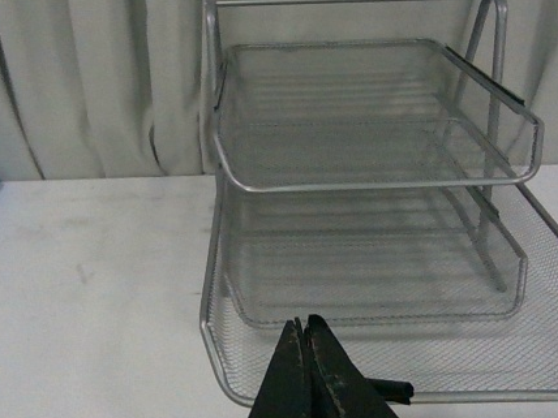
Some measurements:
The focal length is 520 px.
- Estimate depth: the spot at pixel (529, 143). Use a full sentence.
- The spot at pixel (529, 143) lies at roughly 44.9 centimetres from the camera.
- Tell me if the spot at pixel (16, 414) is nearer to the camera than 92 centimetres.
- yes
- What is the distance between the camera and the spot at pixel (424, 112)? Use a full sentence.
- The estimated depth of the spot at pixel (424, 112) from the camera is 77.3 centimetres.
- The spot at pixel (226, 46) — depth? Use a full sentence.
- The range from the camera to the spot at pixel (226, 46) is 69.6 centimetres.
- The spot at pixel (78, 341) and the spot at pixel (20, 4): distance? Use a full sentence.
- The vector from the spot at pixel (78, 341) to the spot at pixel (20, 4) has a length of 41.7 centimetres.
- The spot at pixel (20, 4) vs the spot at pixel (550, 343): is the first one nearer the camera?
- no
